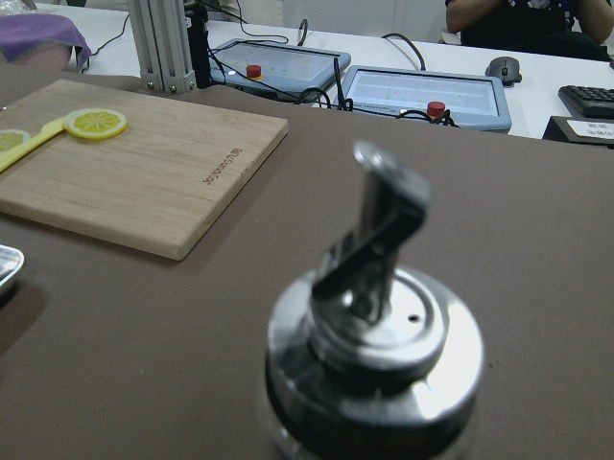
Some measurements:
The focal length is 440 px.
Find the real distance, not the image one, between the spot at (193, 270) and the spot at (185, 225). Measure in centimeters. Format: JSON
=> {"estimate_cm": 4.0}
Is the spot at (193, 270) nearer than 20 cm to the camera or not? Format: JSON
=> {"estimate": false}
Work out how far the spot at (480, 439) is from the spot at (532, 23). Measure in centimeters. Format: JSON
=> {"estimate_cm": 159.0}
